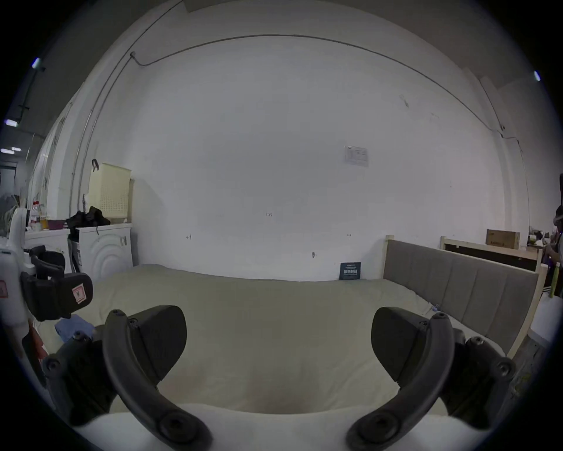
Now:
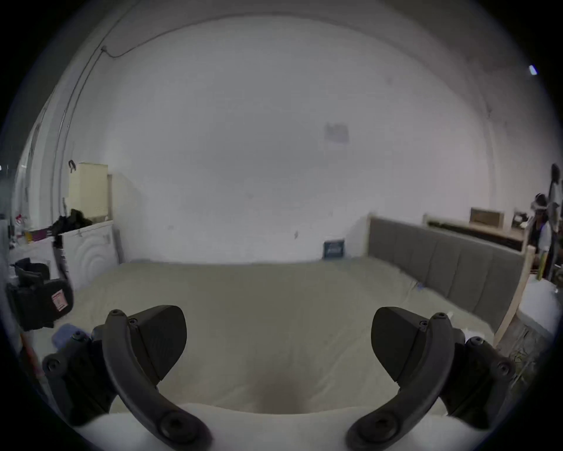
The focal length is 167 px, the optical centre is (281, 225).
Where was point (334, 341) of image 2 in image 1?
[344, 362]
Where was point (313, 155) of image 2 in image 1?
[333, 175]
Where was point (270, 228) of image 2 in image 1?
[287, 246]
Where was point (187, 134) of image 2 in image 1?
[211, 147]
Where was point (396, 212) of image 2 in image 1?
[413, 235]
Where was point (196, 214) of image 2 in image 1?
[215, 227]
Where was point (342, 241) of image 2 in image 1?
[359, 264]
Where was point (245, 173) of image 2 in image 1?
[266, 190]
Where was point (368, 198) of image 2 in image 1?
[386, 220]
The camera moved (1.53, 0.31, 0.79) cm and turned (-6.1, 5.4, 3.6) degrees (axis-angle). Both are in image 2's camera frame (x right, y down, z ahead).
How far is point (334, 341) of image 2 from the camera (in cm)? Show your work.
In image 1: (344, 362)
Lens distortion: too large to triangulate
Depth by eye: about 44.1 cm
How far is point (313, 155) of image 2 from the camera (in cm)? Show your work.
In image 1: (333, 175)
Lens distortion: small
With the camera's turn undone = (333, 175) rotated by (6.1, -5.4, -3.6) degrees = (314, 154)
Parallax in x = 314 - 313 = 1 px, too small to triangulate
Depth by eye: about 117.5 cm
